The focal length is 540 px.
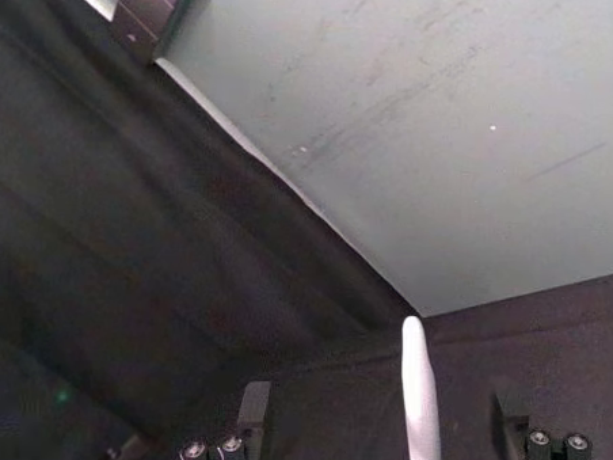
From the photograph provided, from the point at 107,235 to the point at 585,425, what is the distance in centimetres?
83.0

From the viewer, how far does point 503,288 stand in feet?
2.95

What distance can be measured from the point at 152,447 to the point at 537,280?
710mm

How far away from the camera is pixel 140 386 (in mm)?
965

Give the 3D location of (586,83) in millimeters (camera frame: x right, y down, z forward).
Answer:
(323, -169, 585)

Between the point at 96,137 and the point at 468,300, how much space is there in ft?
2.37

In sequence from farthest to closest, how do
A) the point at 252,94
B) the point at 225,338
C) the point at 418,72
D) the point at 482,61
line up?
the point at 225,338, the point at 252,94, the point at 418,72, the point at 482,61

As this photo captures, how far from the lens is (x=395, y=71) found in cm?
71.6

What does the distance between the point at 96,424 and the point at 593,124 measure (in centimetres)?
88.0

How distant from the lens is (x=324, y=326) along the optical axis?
105.2cm

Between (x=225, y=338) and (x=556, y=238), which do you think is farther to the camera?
(x=225, y=338)

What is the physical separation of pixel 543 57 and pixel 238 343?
72.0 centimetres

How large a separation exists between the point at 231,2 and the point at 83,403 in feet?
2.26

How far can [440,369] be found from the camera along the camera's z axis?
0.45 m

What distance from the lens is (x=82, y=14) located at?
931mm

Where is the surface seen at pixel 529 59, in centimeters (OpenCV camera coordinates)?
(26.3, -20.2, 60.2)

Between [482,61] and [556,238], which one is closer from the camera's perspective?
[482,61]

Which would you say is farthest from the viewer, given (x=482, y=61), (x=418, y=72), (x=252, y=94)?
(x=252, y=94)

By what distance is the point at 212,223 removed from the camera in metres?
1.00

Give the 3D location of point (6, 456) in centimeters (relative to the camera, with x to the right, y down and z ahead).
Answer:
(-45.8, 34.5, 86.6)

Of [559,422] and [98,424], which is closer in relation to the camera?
[559,422]

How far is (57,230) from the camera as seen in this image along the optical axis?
0.93 meters

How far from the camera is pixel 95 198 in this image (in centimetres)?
94.7
